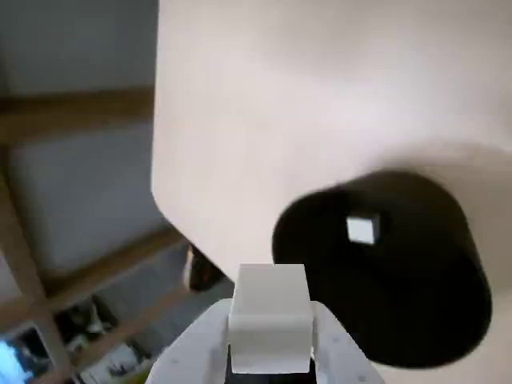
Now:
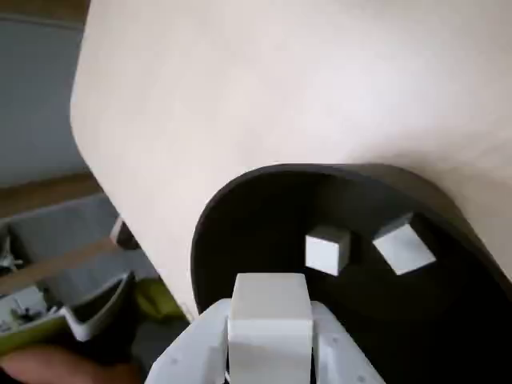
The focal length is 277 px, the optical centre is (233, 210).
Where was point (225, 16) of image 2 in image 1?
[223, 35]
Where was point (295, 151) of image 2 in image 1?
[298, 128]
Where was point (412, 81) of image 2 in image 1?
[375, 52]
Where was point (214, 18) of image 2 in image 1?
[215, 39]
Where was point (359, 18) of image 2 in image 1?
[325, 14]
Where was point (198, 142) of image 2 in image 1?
[220, 139]
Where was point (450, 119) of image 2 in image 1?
[411, 75]
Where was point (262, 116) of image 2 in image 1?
[267, 106]
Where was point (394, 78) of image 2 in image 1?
[361, 53]
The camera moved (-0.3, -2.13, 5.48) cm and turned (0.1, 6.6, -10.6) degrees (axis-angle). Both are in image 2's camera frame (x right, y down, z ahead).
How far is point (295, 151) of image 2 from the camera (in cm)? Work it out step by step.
In image 1: (298, 128)
Lens distortion: small
With the camera's turn undone = (298, 128) rotated by (-0.1, -6.6, 10.6) degrees = (279, 141)
Parallax in x = 279 - 295 = -16 px
Pixels from centre = 279 - 233 = 46 px
Depth = (focal length * move right - pixels from centre * move ahead) / parallax = (277 * (-0.3) - 46 * 5.48) / (-16) = (-83.1 - 252.08) / (-16) = -335.18 / (-16) = 20.9 cm
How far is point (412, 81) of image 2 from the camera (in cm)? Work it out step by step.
In image 1: (375, 52)
Lens distortion: small
With the camera's turn undone = (375, 52) rotated by (-0.1, -6.6, 10.6) degrees = (361, 86)
Parallax in x = 361 - 412 = -51 px
Pixels from centre = 361 - 233 = 128 px
Depth = (focal length * move right - pixels from centre * move ahead) / parallax = (277 * (-0.3) - 128 * 5.48) / (-51) = (-83.1 - 701.44) / (-51) = -784.54 / (-51) = 15.4 cm
